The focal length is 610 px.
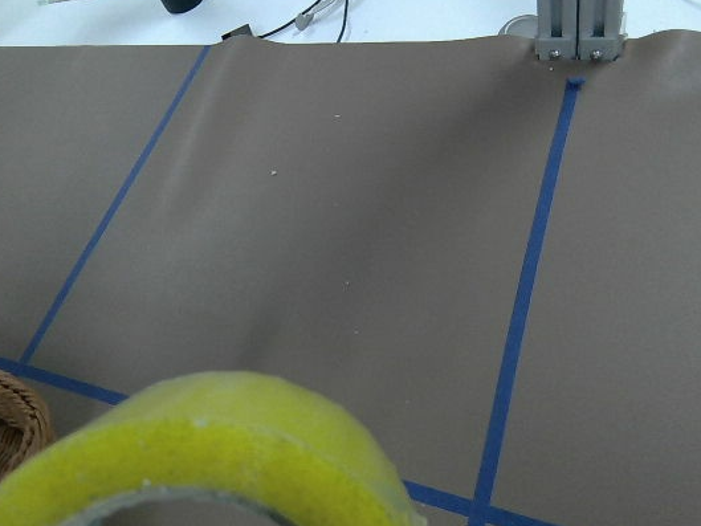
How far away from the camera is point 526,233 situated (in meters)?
0.453

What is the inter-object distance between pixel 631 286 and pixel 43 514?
1.235 ft

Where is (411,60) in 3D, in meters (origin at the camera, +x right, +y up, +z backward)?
(0.059, 0.197, -0.601)

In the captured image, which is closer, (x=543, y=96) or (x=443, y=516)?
(x=443, y=516)

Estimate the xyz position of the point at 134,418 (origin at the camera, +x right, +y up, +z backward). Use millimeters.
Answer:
(-46, -33, -129)

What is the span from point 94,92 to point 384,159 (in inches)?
16.58

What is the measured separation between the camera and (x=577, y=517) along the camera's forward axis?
34.0cm

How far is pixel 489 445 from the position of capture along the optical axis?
0.375 meters

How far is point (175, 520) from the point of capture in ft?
1.339

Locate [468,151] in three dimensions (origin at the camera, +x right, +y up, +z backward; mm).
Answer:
(98, 93, -514)

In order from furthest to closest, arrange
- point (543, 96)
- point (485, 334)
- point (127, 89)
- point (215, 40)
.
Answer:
1. point (215, 40)
2. point (127, 89)
3. point (543, 96)
4. point (485, 334)

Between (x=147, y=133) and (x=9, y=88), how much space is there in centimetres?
30.0

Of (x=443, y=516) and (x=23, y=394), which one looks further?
(x=23, y=394)

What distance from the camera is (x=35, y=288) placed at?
23.07 inches

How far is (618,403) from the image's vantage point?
367 mm

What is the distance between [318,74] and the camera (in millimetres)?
633

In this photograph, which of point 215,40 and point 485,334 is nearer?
point 485,334

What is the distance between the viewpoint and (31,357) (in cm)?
53.8

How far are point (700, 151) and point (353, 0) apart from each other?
0.570 m

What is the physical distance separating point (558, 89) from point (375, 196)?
178mm

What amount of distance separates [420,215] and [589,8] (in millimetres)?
206

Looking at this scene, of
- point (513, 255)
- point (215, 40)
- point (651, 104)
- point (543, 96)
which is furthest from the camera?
point (215, 40)

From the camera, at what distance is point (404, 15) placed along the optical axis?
81.7cm
